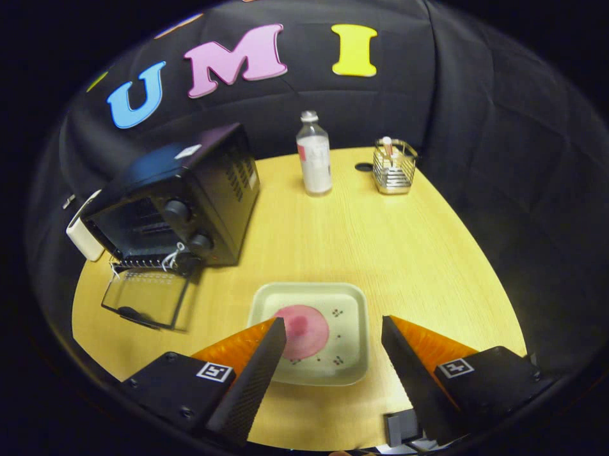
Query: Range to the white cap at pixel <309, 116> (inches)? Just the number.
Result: 12.7
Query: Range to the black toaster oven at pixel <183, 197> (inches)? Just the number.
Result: 8.6
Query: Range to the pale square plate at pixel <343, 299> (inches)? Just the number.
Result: 10.0
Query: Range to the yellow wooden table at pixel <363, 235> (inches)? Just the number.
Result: 13.0
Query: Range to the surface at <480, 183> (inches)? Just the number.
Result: 19.7
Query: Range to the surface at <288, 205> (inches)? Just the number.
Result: 16.7
